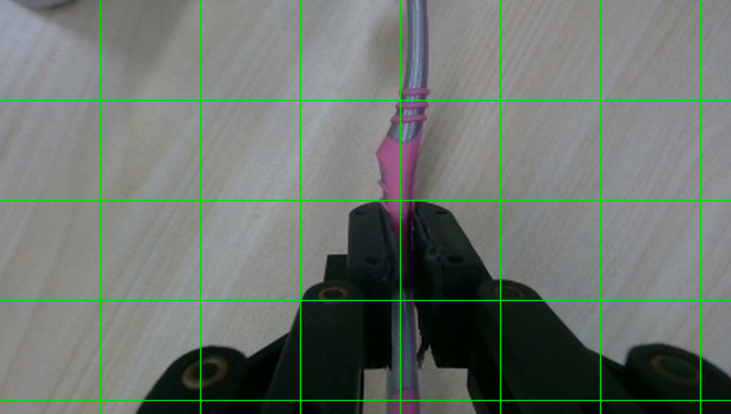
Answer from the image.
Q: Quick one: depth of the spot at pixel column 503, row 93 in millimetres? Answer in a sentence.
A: The range from the camera to the spot at pixel column 503, row 93 is 130 mm.
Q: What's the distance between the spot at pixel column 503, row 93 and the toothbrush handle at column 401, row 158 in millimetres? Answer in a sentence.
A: As the crow flies, the spot at pixel column 503, row 93 to the toothbrush handle at column 401, row 158 is 57 mm.
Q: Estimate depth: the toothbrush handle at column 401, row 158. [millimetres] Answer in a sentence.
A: Along the camera's viewing axis, the toothbrush handle at column 401, row 158 is 98 mm out.
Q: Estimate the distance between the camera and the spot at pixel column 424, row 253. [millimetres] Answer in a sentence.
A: The distance from the camera to the spot at pixel column 424, row 253 is 84 mm.
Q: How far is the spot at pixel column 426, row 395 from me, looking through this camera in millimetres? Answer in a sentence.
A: Looking through the camera, the spot at pixel column 426, row 395 is about 130 mm away.
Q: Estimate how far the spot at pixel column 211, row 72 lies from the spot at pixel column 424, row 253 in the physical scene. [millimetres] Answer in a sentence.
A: distance from the spot at pixel column 424, row 253 to the spot at pixel column 211, row 72 is roughly 106 mm
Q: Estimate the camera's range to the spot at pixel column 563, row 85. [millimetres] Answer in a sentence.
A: The distance between the lens and the spot at pixel column 563, row 85 is 129 mm.
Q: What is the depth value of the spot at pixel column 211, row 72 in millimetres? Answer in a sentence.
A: The spot at pixel column 211, row 72 is at a depth of 138 mm.
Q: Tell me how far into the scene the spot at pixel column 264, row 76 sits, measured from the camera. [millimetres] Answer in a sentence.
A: From the lens, the spot at pixel column 264, row 76 is about 137 mm away.
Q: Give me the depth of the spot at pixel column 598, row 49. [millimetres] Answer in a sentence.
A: The distance from the camera to the spot at pixel column 598, row 49 is 128 mm.
